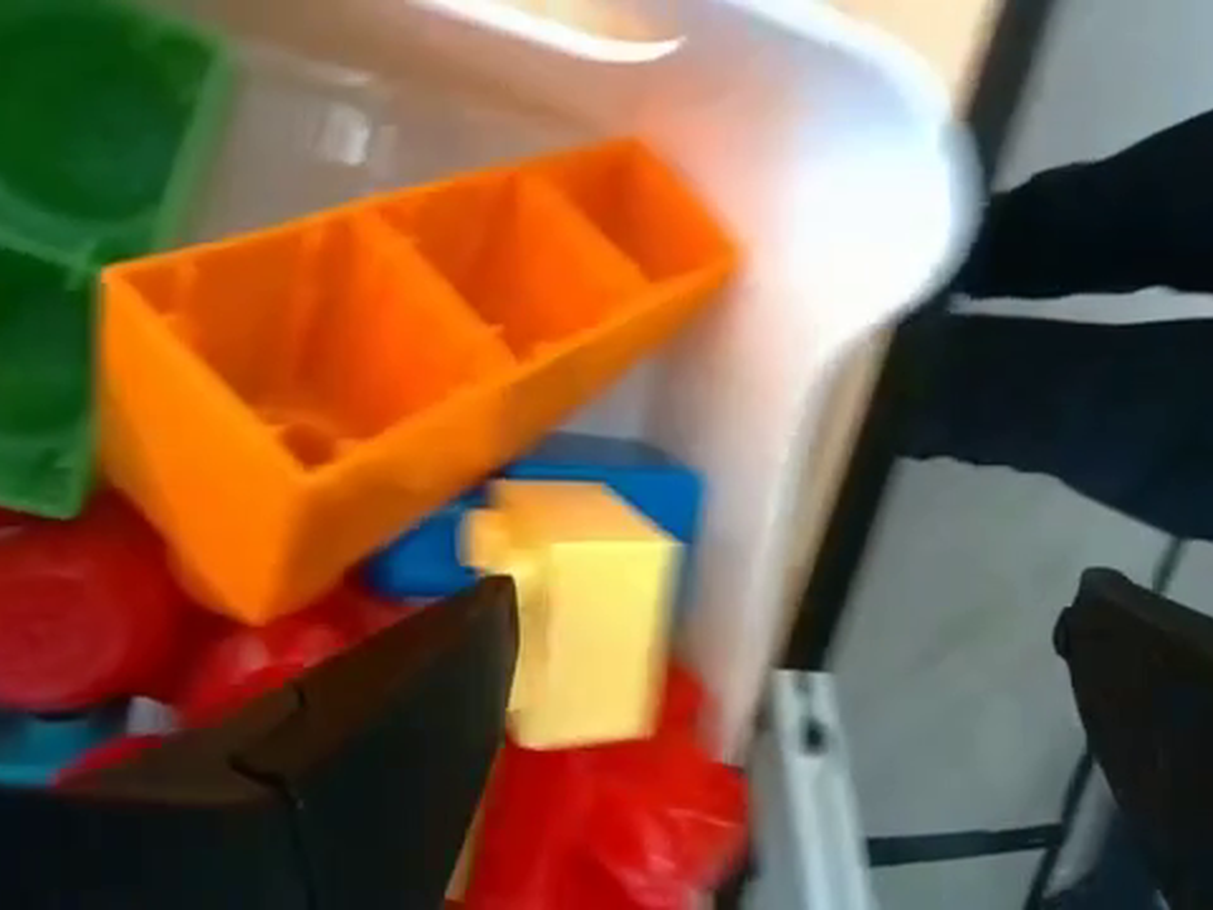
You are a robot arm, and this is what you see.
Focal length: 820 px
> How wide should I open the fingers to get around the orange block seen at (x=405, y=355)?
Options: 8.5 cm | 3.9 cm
3.9 cm
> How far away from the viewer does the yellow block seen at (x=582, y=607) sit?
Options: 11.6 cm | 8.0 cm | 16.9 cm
11.6 cm
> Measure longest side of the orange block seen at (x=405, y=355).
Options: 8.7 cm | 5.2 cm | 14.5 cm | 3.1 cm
8.7 cm
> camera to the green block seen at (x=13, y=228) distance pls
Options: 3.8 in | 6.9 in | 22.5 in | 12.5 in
3.8 in
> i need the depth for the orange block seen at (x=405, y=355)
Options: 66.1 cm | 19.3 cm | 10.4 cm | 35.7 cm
10.4 cm
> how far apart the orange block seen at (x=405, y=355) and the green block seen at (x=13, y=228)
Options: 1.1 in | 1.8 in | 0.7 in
1.8 in
